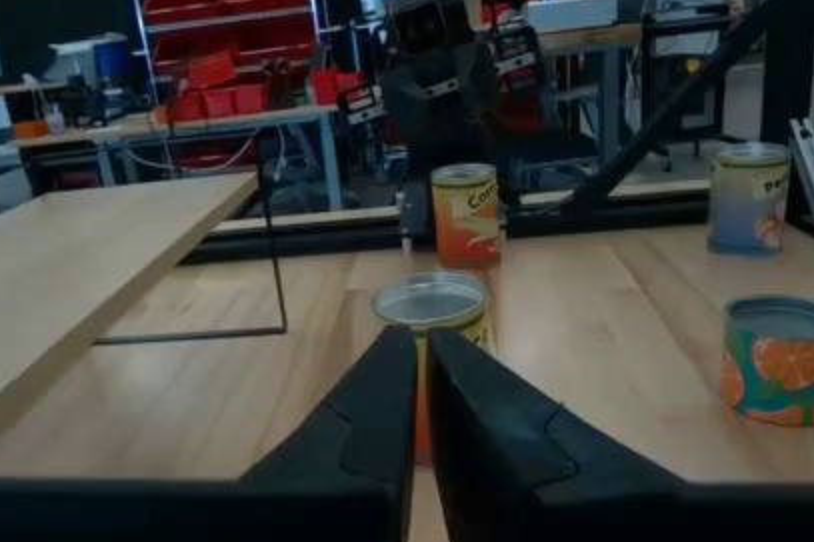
gripper lateral delta to the green-dotted can @ x=783, y=337: 22.7 cm to the right
the green-dotted can @ x=783, y=337 depth (from camera): 37.3 cm
